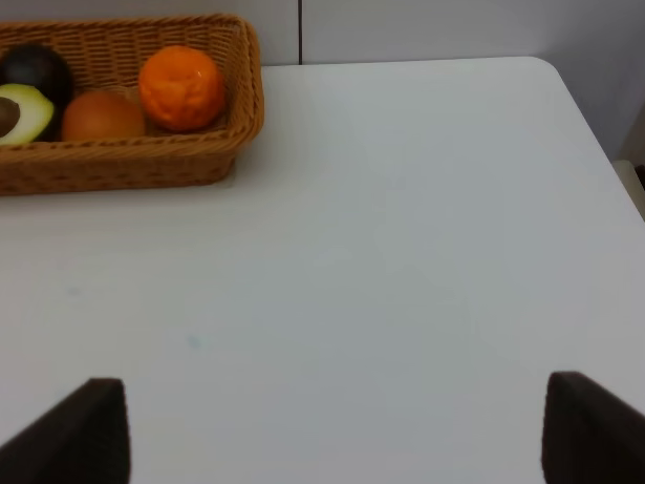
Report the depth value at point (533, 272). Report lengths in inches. The estimated depth of point (533, 272) from the camera is 19.2 in.
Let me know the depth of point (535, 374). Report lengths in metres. The estimated depth of point (535, 374) from the camera is 0.425 m.
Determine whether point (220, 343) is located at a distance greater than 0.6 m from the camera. no
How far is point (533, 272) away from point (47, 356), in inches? Point (533, 272) and point (47, 356) sit about 14.0 in from each other.
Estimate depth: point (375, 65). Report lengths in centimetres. Point (375, 65) appears at a camera distance of 68.1 cm.
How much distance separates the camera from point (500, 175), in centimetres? The distance from the camera to point (500, 175) is 56.3 cm.
